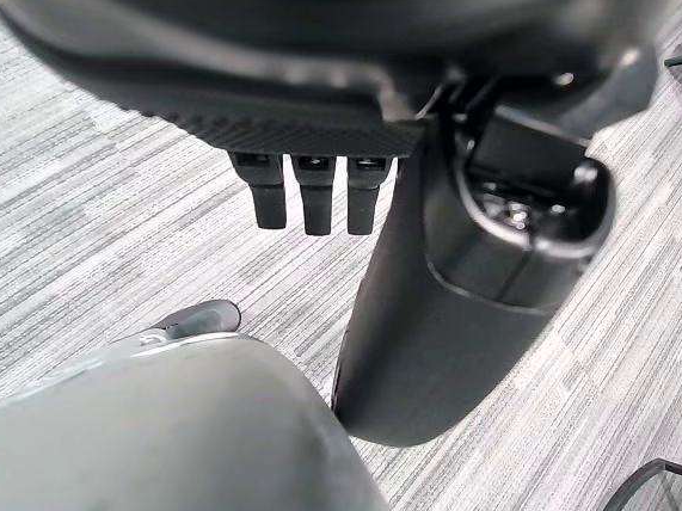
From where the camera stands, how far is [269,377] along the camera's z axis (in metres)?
0.14

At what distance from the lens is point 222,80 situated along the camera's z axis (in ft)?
0.17

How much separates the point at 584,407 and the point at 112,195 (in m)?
0.96

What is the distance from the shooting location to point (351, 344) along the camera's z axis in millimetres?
85

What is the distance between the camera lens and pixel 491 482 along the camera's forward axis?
24.76 inches

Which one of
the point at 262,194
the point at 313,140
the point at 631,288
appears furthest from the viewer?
the point at 631,288

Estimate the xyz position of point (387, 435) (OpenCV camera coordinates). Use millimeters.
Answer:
(12, 46, 90)

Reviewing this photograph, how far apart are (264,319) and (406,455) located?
331 mm

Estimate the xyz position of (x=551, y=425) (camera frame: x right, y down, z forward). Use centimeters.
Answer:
(42.1, 34.1, 69.9)

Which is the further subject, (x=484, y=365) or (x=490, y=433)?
(x=490, y=433)

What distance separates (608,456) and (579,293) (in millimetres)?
356

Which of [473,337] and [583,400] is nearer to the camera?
[473,337]

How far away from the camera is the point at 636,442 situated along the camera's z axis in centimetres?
78.5

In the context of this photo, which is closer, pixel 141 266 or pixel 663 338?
pixel 141 266

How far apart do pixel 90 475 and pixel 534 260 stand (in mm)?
138

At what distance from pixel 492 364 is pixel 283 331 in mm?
512

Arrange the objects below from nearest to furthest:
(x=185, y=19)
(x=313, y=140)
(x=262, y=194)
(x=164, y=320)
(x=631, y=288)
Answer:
(x=185, y=19) → (x=313, y=140) → (x=262, y=194) → (x=164, y=320) → (x=631, y=288)

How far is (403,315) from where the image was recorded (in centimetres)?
6.7

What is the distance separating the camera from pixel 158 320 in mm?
515

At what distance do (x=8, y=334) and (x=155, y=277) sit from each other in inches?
7.26

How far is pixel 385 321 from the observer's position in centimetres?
7.1

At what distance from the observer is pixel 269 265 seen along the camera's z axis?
57.1 cm

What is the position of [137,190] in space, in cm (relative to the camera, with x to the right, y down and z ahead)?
(-29.6, -9.4, 54.3)
